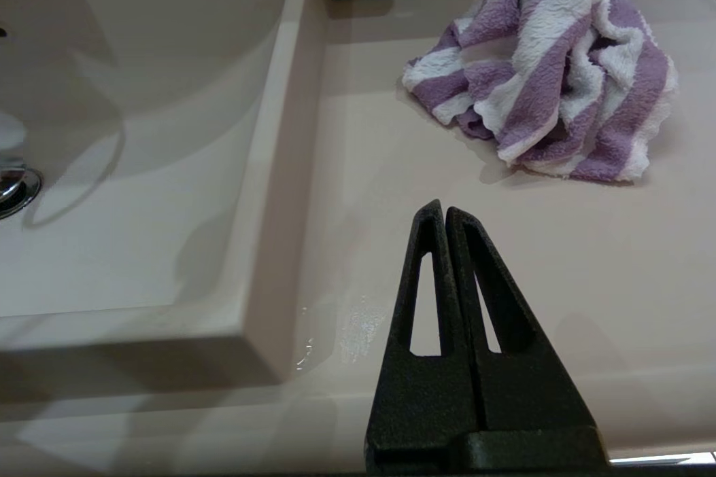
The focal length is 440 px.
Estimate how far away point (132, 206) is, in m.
0.341
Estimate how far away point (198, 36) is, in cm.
36.5
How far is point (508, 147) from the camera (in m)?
0.258
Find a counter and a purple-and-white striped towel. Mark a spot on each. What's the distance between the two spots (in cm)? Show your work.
Counter: at (659, 261), depth ≈ 23.4 cm
Purple-and-white striped towel: at (551, 92), depth ≈ 23.8 cm
Difference across the image ≈ 10.9 cm
Depth difference = 23.8 − 23.4 = 0.4 cm
Total distance = √(difference across the image² + depth difference²) = √(10.9² + 0.4²) = 10.9 cm
